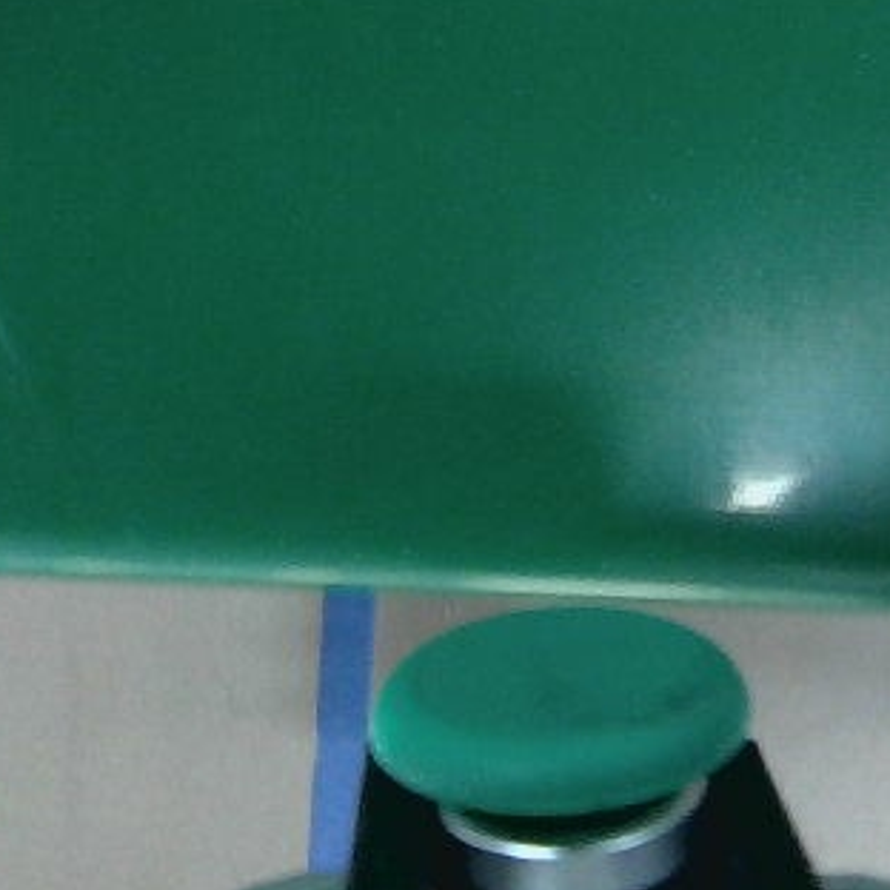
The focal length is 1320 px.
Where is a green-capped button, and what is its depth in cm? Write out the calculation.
Location: (532, 711)
Endpoints: (375, 711), (745, 711)
Apparent size = 745 - 375 = 370 px
Actual size: about 4.0 cm
Depth = focal length * actual size / apparent size = 1320 * 4.0 / 370 = 14.3 cm
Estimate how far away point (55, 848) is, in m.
0.253
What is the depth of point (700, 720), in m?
0.140
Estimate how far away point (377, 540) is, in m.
0.178
